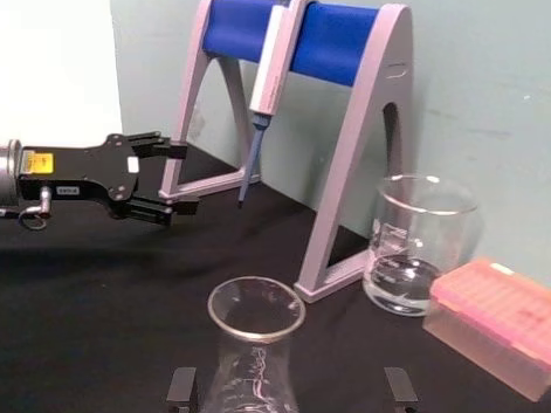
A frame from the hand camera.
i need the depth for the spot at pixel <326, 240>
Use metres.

Approximately 0.442m.

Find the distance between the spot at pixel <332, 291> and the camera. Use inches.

I'd estimate 18.8in.

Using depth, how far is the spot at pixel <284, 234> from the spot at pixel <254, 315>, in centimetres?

It's about 35.2cm.

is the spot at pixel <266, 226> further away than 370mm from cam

yes

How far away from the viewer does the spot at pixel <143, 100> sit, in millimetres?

About 1009mm.

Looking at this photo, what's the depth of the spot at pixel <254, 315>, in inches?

Depth: 9.3in.

